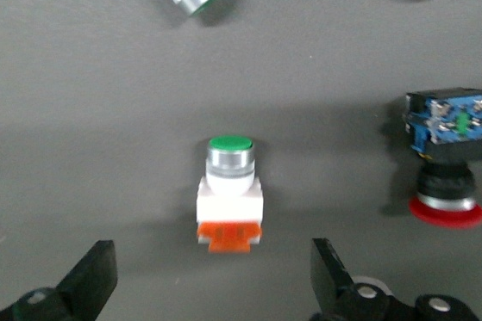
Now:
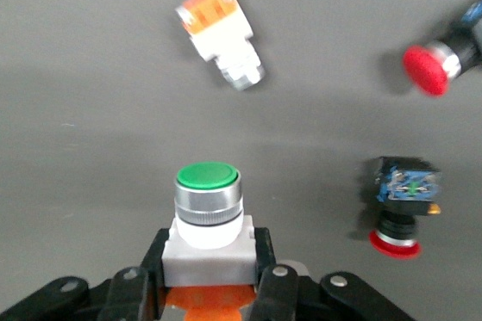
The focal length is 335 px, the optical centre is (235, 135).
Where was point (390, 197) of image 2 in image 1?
[432, 140]
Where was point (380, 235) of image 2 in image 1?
[425, 199]
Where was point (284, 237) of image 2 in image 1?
[294, 227]
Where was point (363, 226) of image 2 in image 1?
[399, 194]
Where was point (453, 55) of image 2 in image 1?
out of view
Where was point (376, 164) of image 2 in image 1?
[403, 105]
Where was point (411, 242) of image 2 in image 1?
[470, 202]
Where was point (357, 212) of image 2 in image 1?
[387, 176]
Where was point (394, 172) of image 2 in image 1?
[432, 104]
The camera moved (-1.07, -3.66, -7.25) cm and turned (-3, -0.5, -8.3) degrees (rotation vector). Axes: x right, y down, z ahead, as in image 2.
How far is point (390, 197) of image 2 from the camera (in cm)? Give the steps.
Match in image 1: (432, 140)
Lens distortion: small
Without the rotation = (432, 140) rotated by (3, 0.5, 8.3) degrees = (434, 151)
Disparity in y = 151 - 197 = -46 px
Pixels from centre = 151 - 135 = 16 px
Depth = (focal length × move down - pixels from centre × move ahead) / disparity = (335 × (-3.66) - 16 × (-7.25)) / (-46) = (-1226.1 - (-116)) / (-46) = -1110.1 / (-46) = 24.1 cm
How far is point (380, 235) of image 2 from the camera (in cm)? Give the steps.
Match in image 1: (425, 199)
Lens distortion: small
Without the rotation = (425, 199) rotated by (3, 0.5, 8.3) degrees = (417, 208)
Disparity in x = 417 - 380 = 37 px
Pixels from centre = 417 - 235 = 182 px
Depth = (focal length × move right - pixels from centre × move ahead) / disparity = (335 × (-1.07) - 182 × (-7.25)) / 37 = (-358.45 - (-1319.5)) / 37 = 961.05 / 37 = 26.0 cm
